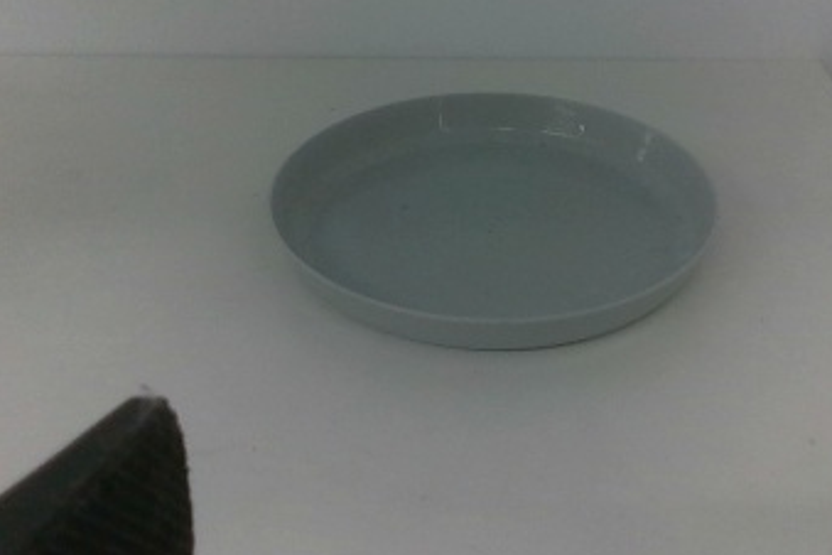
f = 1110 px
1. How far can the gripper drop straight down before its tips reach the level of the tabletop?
17.0cm
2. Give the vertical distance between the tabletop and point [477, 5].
2.9cm
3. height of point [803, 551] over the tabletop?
0.0cm
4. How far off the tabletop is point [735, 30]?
1.9cm
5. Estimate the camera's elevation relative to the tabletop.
25.6cm
